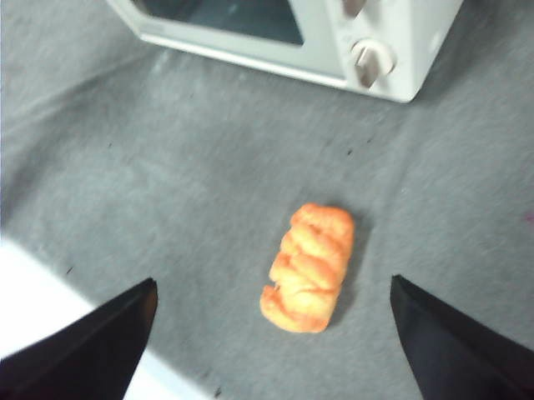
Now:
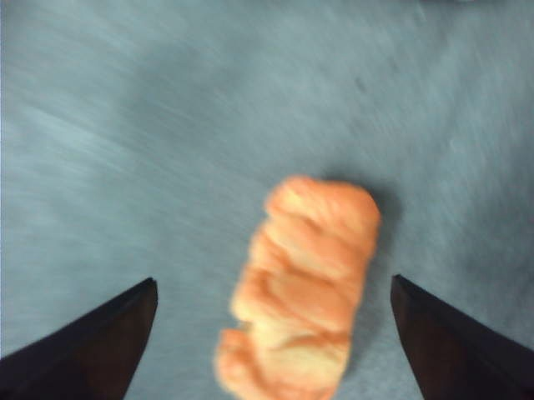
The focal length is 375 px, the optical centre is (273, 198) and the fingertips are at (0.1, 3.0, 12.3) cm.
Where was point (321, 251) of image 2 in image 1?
[319, 243]
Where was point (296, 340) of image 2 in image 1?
[303, 290]
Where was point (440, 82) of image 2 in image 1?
[396, 151]
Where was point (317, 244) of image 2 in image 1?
[317, 239]
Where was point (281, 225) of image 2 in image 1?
[297, 229]
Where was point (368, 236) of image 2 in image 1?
[346, 236]
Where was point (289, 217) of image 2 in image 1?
[302, 225]
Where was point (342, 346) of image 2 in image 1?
[330, 296]
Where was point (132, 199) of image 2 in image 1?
[209, 217]
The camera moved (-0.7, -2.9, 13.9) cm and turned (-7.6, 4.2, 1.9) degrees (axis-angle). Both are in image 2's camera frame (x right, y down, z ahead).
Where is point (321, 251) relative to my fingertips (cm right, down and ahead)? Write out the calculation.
Match in image 1: (319, 243)
Lens distortion: small
Corrected for the turn = (319, 243) rotated by (7.6, -4.2, -1.9) degrees = (292, 192)
Shift in y = 192 - 251 = -59 px
Pixels from centre = 192 - 198 = -6 px
Depth = (focal length * move down - pixels from centre * move ahead) / shift = (375 * (-2.9) - (-6) * 13.9) / (-59) = (-1087.5 - (-83.4)) / (-59) = -1004.1 / (-59) = 17.0 cm
Right of the camera = (x - centre x) * depth / focal length = (321 - 273) * 17.0 / 375 = 2.2 cm
Down from the camera = (y - centre y) * depth / focal length = (251 - 198) * 17.0 / 375 = 2.4 cm
Offset = (right, down, depth) - fingertips = (2.2, 2.4, 17.0) - (0.1, 3.0, 12.3) = (2.1, -0.6, 4.7) cm
If I closed now, would that point be between the fingertips? no
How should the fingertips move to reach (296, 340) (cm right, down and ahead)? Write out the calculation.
Match in image 1: (303, 290)
Lens distortion: small
Corrected for the turn = (303, 290) rotated by (7.6, -4.2, -1.9) degrees = (277, 238)
Shift in y = 238 - 340 = -102 px
Pixels from centre = 238 - 198 = 40 px
Depth = (focal length * move down - pixels from centre * move ahead) / shift = (375 * (-2.9) - 40 * 13.9) / (-102) = (-1087.5 - 556) / (-102) = -1643.5 / (-102) = 16.1 cm
Right of the camera = (x - centre x) * depth / focal length = (296 - 273) * 16.1 / 375 = 1.0 cm
Down from the camera = (y - centre y) * depth / focal length = (340 - 198) * 16.1 / 375 = 6.1 cm
Offset = (right, down, depth) - fingertips = (1.0, 6.1, 16.1) - (0.1, 3.0, 12.3) = (0.9, 3.1, 3.8) cm
If I closed now, would that point be between the fingertips? no
